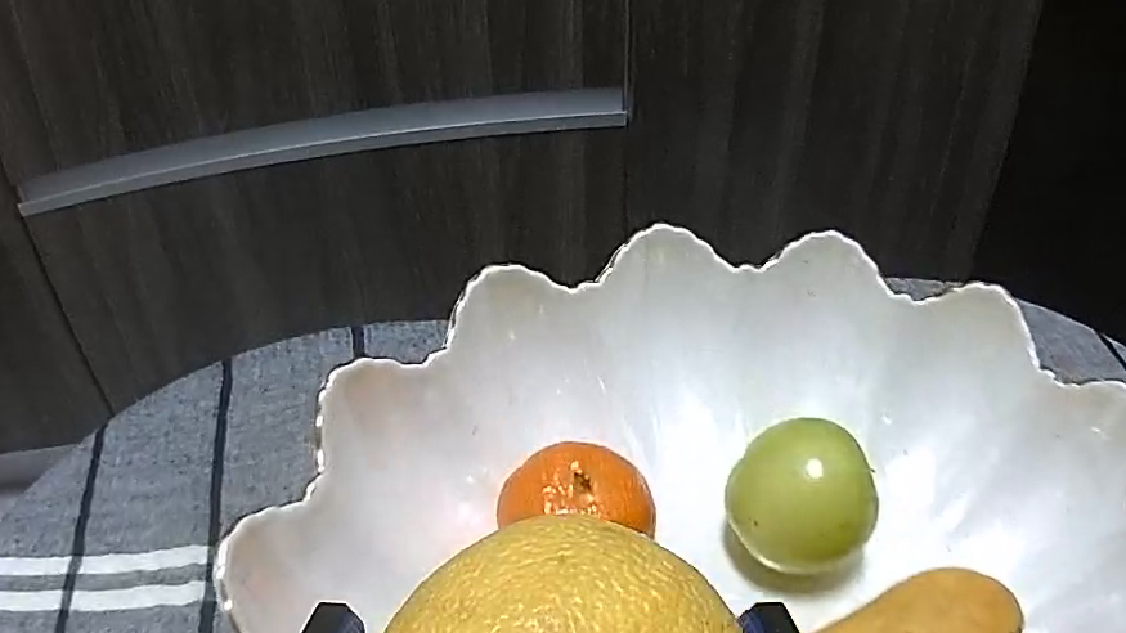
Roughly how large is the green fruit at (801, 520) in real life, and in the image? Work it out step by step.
Real size ≈ 4.8 cm
Edges: (801, 417), (801, 578)
Apparent size = 578 − 417 = 161 px
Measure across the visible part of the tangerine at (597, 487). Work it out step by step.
Real size ≈ 4.3 cm
Edges: (503, 482), (650, 490)
Apparent size = √((650 − 503)² + (490 − 482)²) = 147 px
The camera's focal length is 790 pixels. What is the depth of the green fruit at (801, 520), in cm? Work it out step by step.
Distance from the camera = focal length × real size ÷ apparent size = 790 × 4.8 ÷ 161 = 23.6 cm
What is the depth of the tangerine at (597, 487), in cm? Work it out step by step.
Distance from the camera = focal length × real size ÷ apparent size = 790 × 4.3 ÷ 147 = 23.1 cm
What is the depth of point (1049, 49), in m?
0.578
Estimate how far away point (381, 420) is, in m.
0.233
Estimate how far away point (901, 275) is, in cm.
84.7
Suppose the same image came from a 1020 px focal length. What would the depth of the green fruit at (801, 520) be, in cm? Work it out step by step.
Distance from the camera = focal length × real size ÷ apparent size = 1020 × 4.8 ÷ 161 = 30.4 cm
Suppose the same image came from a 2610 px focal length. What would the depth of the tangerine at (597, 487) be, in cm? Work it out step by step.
Distance from the camera = focal length × real size ÷ apparent size = 2610 × 4.3 ÷ 147 = 76.3 cm
